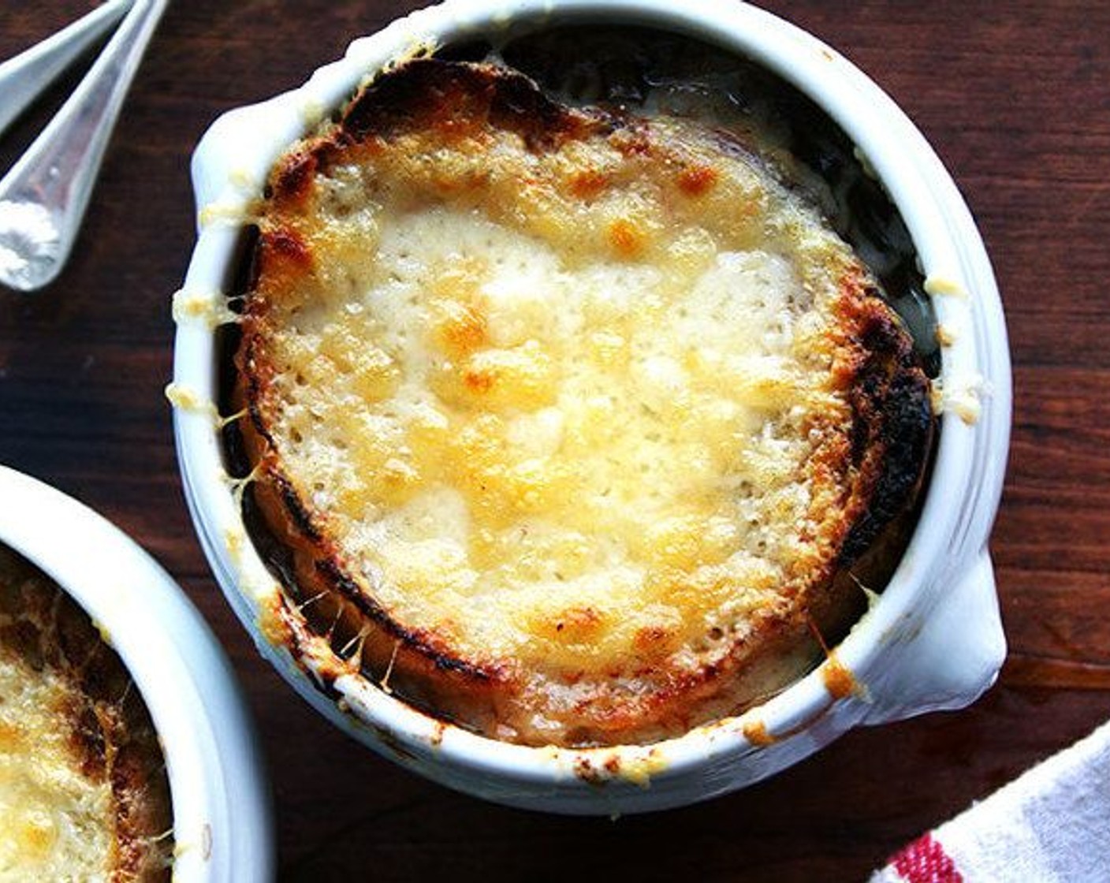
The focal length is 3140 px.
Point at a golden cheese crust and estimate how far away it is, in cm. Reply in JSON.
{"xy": [563, 409], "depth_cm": 43.8}
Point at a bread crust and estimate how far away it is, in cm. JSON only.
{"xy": [502, 687], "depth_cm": 43.1}
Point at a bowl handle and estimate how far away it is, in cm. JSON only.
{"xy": [944, 653], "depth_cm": 44.2}
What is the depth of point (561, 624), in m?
0.432
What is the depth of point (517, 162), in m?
0.442
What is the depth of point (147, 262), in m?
0.519
